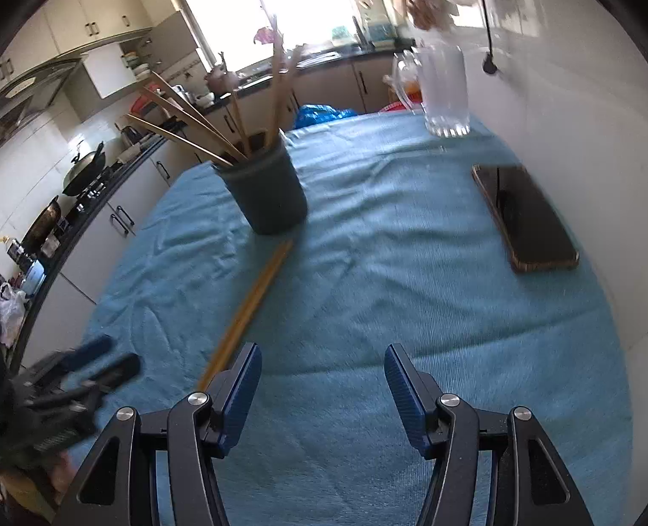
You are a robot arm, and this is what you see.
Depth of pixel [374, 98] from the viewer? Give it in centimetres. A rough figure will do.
Around 117 cm.

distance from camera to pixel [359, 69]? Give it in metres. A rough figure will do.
Its depth is about 1.06 m.

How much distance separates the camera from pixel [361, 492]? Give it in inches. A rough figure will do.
That's 4 in.

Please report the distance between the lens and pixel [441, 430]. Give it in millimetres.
It's about 62 mm away.

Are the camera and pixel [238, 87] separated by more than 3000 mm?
no

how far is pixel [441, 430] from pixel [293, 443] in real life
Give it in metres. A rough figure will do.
Estimated: 0.12 m.

